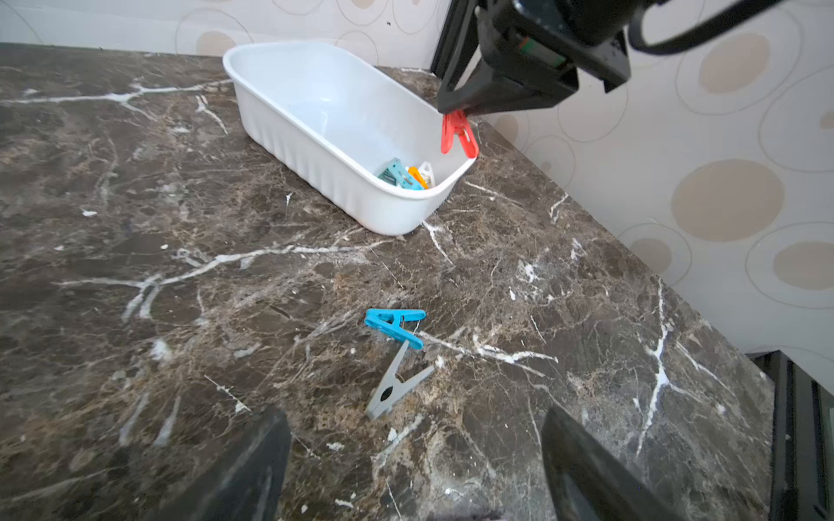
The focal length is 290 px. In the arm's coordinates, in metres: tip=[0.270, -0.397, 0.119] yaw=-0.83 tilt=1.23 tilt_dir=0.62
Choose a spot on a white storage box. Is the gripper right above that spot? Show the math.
White storage box: pixel (293, 135)
Spot straight below the gripper: (353, 478)
Gap right in the picture: about -0.094 m
Gap up in the picture: about 0.220 m
Picture right, in the arm's axes = (cos(yaw), sin(yaw)) = (cos(-0.83), sin(-0.83)) = (0.675, -0.738)
Picture up, in the arm's axes = (-sin(yaw), cos(yaw)) = (0.738, 0.675)
Move = gap right * picture right + gap up * picture up = -0.094 * (0.675, -0.738) + 0.220 * (0.738, 0.675) = (0.099, 0.218) m
Goal = tip + move = (0.270, -0.397) + (0.099, 0.218) = (0.369, -0.179) m
Distance to move = sqrt(0.099^2 + 0.218^2) = 0.239 m
Lined up (within 0.02 m)? 0.239 >= 0.02, so no
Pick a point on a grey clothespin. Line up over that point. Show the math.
Grey clothespin: pixel (392, 388)
Spot straight below the gripper: (353, 478)
Gap right in the picture: about 0.018 m
Gap up in the picture: about 0.046 m
Picture right, in the arm's axes = (cos(yaw), sin(yaw)) = (cos(-0.83), sin(-0.83)) = (0.675, -0.738)
Picture up, in the arm's axes = (-sin(yaw), cos(yaw)) = (0.738, 0.675)
Move = gap right * picture right + gap up * picture up = 0.018 * (0.675, -0.738) + 0.046 * (0.738, 0.675) = (0.046, 0.018) m
Goal = tip + move = (0.270, -0.397) + (0.046, 0.018) = (0.316, -0.379) m
Distance to move = sqrt(0.046^2 + 0.018^2) = 0.049 m
Lined up already (within 0.02 m)? 0.049 >= 0.02, so no
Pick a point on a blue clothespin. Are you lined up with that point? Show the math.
Blue clothespin: pixel (395, 327)
Spot straight below the gripper: (353, 478)
Gap right in the picture: about 0.018 m
Gap up in the picture: about 0.089 m
Picture right, in the arm's axes = (cos(yaw), sin(yaw)) = (cos(-0.83), sin(-0.83)) = (0.675, -0.738)
Picture up, in the arm's axes = (-sin(yaw), cos(yaw)) = (0.738, 0.675)
Move = gap right * picture right + gap up * picture up = 0.018 * (0.675, -0.738) + 0.089 * (0.738, 0.675) = (0.078, 0.047) m
Goal = tip + move = (0.270, -0.397) + (0.078, 0.047) = (0.348, -0.350) m
Distance to move = sqrt(0.078^2 + 0.047^2) = 0.091 m
Lined up (within 0.02 m)? 0.091 >= 0.02, so no
